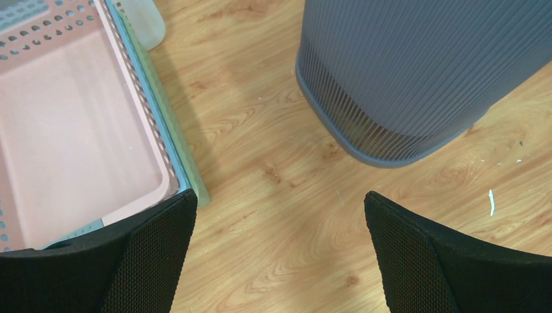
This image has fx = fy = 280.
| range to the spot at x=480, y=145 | 15.0 in. |
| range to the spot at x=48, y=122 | 13.8 in. |
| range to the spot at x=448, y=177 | 14.7 in. |
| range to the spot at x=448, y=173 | 14.8 in. |
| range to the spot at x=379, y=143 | 12.7 in. |
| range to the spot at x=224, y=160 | 15.7 in. |
